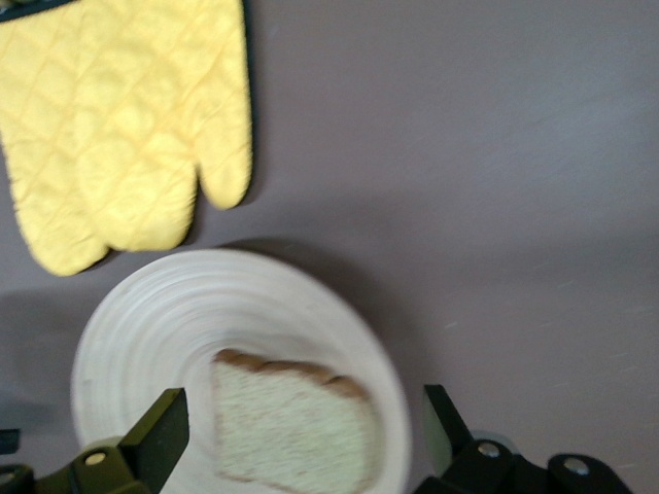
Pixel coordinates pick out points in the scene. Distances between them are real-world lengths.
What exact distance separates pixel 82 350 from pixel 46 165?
0.171 m

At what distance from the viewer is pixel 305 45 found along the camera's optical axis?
1.017ft

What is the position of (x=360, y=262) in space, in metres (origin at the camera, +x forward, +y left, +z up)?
(0.330, -0.024, -0.012)

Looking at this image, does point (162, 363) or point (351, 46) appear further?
point (162, 363)

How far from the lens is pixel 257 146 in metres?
0.332

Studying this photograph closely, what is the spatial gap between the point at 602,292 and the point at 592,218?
5.6 centimetres

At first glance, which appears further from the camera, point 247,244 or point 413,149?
point 247,244

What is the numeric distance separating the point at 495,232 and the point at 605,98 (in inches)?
4.53

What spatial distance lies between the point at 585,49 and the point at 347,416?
317 mm

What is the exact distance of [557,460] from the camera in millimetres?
98

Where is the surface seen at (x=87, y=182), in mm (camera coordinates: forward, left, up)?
(338, 209, 56)

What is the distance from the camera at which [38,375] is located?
1.384ft

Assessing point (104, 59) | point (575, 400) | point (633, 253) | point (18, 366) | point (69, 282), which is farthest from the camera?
point (18, 366)

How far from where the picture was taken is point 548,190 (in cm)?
28.9

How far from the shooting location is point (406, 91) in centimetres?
29.9

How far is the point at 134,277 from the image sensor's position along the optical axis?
0.330m

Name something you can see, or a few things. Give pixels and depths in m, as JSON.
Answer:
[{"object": "toast", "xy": [293, 427], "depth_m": 0.337}]

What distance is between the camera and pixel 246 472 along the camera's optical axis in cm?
35.8
